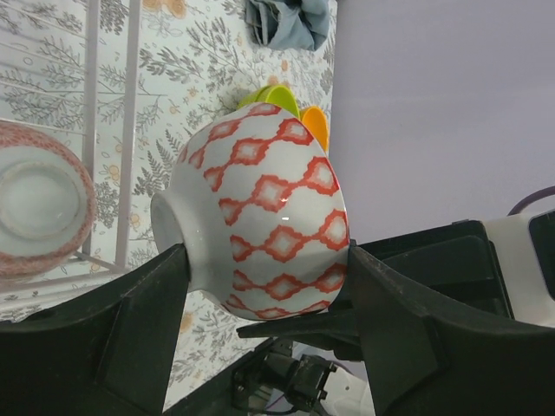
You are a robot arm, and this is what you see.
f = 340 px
Is point <14, 104> nearer the camera than point <99, 354>, or is it the reverse? Reply in plain English.
In this photo, of point <14, 104> and point <99, 354>, the one closer to the camera is point <99, 354>.
how far is point <322, 342> from the lime green bowl at <274, 94> in real life
Reply in plain English.
A string stretched from the lime green bowl at <274, 94> to point <322, 342> would measure 38.4 cm.
How much distance separates the camera from point <514, 202>? Reply in plain English.
Seen from the camera, point <514, 202> lies at a depth of 65.1 cm.
Judging from the image, how far is point <99, 354> from point <321, 340>? Reply in plain English.
As the crow flies, point <99, 354> to point <321, 340> is 15.3 cm.
what is distance of the lime green bowl at <274, 94> to the camera
Reply in plain English.
The picture puts the lime green bowl at <274, 94> at a depth of 49.4 cm.
How far is point <321, 340> from me, looking through this camera? Reply in plain English.
Point <321, 340> sits 20.0 cm from the camera.
